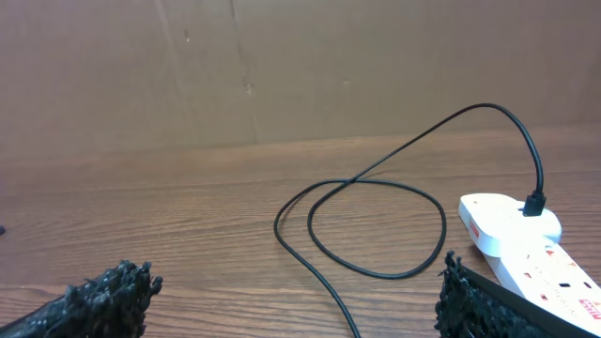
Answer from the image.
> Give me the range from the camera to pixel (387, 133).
Pixel (387, 133) lies at roughly 612 mm from the camera.
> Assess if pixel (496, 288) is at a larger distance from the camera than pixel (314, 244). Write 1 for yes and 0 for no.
0
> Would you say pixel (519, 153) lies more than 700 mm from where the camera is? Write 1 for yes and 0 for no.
0
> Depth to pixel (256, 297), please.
Pixel (256, 297) has a depth from the camera of 307 mm.
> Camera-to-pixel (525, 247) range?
From where the picture was taken, pixel (525, 247) is about 274 mm away.
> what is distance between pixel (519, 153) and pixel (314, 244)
Straight-line distance, pixel (519, 153) to pixel (314, 244): 376 mm.
